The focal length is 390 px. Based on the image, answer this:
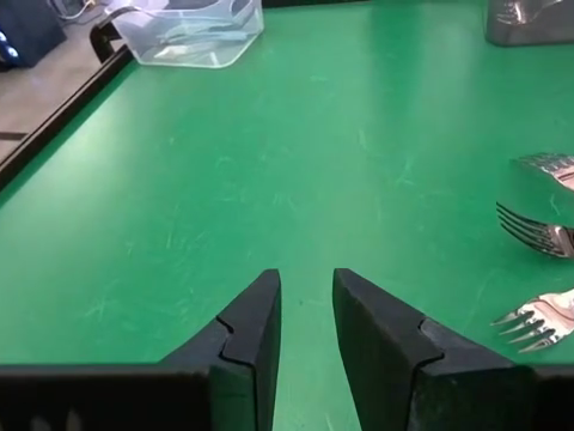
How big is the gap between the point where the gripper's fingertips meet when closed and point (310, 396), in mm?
157

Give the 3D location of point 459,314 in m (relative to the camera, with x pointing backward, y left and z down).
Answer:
(-0.253, -0.111, 0.064)

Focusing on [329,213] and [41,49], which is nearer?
[329,213]

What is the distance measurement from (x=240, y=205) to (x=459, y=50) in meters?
0.308

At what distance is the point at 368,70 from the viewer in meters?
0.453

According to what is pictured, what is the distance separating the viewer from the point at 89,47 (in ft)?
9.282

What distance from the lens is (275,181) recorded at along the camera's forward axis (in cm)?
36.5

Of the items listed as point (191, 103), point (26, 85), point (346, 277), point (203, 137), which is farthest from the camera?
point (26, 85)

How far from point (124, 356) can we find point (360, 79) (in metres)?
0.368

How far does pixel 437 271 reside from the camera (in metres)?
0.275

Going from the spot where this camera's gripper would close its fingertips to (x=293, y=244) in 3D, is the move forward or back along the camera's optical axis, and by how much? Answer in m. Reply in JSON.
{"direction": "forward", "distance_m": 0.203}

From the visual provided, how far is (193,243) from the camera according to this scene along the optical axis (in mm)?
334

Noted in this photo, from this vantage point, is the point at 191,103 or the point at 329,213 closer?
the point at 329,213

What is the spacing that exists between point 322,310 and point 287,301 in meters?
0.027

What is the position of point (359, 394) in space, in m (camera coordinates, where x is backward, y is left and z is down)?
(-0.084, -0.016, 0.039)

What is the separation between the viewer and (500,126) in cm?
35.5

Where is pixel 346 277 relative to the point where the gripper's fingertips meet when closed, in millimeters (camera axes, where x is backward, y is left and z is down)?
(8, -10, -4)

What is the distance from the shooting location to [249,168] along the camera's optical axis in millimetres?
383

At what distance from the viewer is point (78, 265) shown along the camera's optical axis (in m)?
0.344

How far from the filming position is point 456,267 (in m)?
0.275

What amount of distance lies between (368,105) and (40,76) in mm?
3075

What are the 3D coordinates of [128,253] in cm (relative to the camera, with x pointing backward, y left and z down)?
(-34.1, 14.2, 3.4)

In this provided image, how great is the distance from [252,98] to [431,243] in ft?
0.909

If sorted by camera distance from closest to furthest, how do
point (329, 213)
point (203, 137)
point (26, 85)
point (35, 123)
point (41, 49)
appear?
point (329, 213)
point (203, 137)
point (35, 123)
point (26, 85)
point (41, 49)

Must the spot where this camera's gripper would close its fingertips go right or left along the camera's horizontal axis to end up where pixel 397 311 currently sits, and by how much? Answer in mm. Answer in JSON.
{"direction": "right", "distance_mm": 17}

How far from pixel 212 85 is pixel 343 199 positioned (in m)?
0.271
